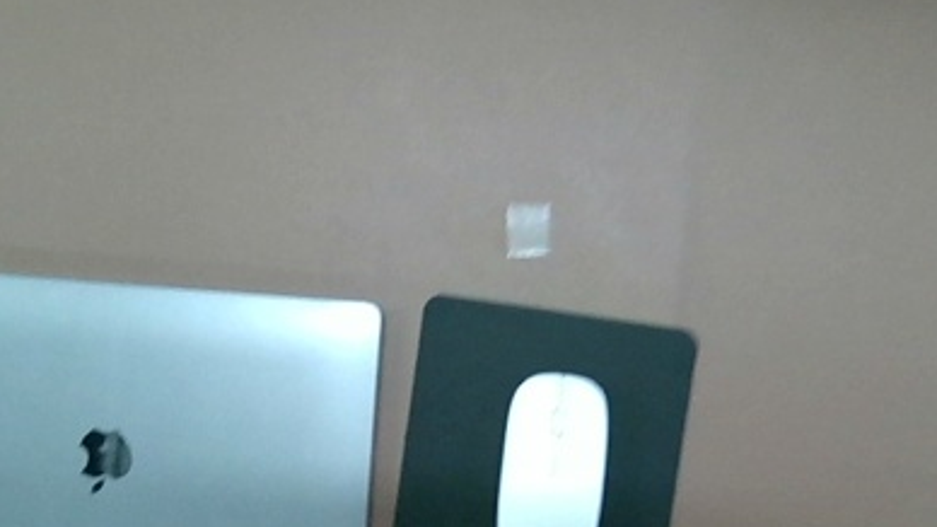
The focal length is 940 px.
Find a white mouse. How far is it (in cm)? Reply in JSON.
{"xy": [559, 412], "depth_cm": 55.0}
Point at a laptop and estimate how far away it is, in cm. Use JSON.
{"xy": [92, 460], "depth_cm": 54.0}
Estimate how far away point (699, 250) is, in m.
0.549
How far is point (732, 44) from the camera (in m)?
0.544
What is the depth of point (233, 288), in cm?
54.7
